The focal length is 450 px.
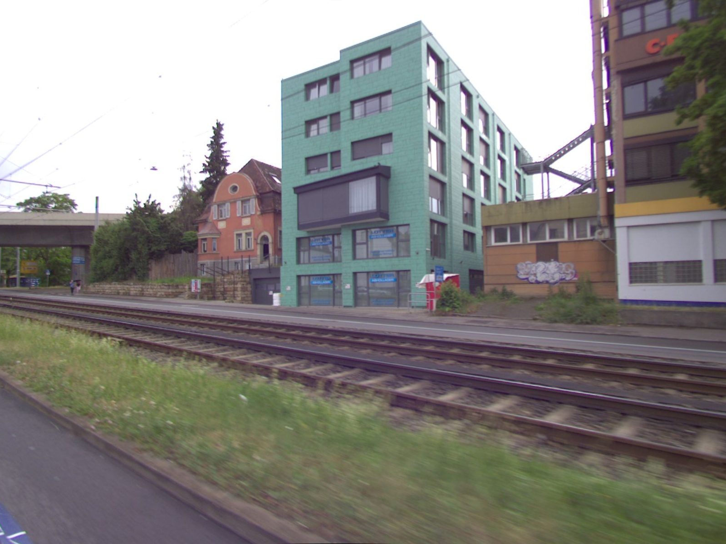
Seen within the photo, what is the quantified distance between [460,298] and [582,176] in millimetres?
18040

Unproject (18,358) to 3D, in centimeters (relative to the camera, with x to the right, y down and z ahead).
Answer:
(-587, 143, 741)

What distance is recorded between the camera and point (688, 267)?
2089 cm

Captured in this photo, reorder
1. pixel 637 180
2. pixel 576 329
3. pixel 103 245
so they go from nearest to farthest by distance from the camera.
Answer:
pixel 576 329
pixel 637 180
pixel 103 245

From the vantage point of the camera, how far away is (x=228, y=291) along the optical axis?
38856 millimetres

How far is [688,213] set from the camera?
68.1 feet

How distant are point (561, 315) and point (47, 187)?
99.9 ft

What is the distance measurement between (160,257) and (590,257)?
38.3 m

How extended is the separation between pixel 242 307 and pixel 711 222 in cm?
2656

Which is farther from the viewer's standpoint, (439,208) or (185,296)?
(185,296)

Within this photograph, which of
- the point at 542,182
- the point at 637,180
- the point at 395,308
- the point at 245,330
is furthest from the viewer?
the point at 542,182

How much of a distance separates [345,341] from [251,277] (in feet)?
95.1

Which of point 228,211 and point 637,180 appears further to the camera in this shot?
point 228,211

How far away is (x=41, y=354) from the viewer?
313 inches

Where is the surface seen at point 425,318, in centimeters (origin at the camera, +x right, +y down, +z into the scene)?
(300, 218, 2218)

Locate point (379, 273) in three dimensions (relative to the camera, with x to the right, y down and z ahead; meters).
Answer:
(1.08, 0.10, 30.55)

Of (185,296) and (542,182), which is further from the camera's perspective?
(185,296)

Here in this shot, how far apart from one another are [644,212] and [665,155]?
266cm

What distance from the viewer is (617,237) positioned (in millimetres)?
22118

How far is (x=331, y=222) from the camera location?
1255 inches

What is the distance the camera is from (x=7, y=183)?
86.2 feet

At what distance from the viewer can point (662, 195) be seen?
21.3 m

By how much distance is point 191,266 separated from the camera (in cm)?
4783
